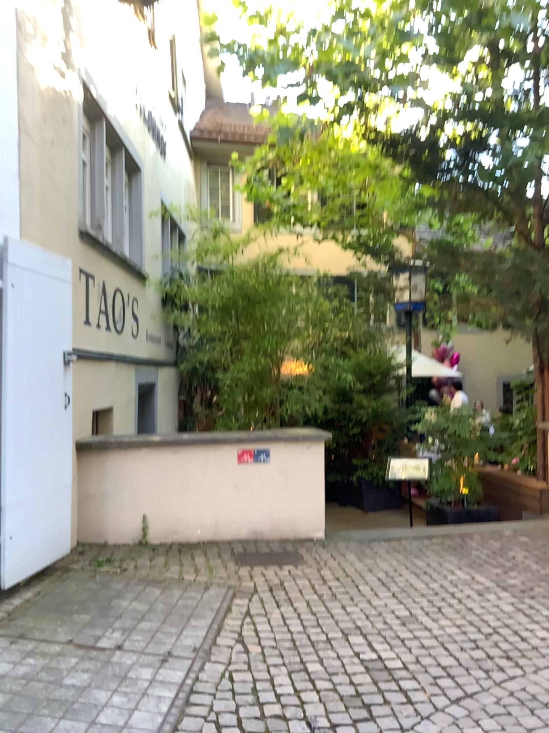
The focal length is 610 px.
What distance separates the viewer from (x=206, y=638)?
3.23 meters

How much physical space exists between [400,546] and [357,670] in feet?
6.87

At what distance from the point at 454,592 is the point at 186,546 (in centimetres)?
200

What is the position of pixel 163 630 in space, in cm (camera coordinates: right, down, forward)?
(-59, 146, 329)

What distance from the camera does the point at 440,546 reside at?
16.3 ft

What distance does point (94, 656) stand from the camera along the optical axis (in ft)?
9.78

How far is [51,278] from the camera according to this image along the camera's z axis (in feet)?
12.6

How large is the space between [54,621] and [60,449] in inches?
43.2

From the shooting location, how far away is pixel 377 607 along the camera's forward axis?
382cm

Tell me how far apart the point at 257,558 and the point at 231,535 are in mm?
425

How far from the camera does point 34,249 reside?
12.3 feet

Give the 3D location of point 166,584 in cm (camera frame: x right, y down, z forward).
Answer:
(-70, 147, 398)

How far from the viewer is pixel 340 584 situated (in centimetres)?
419

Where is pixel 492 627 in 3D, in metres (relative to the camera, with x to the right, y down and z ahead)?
(1.27, 1.56, 3.55)

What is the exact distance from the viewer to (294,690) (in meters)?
2.73

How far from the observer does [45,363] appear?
3830 mm
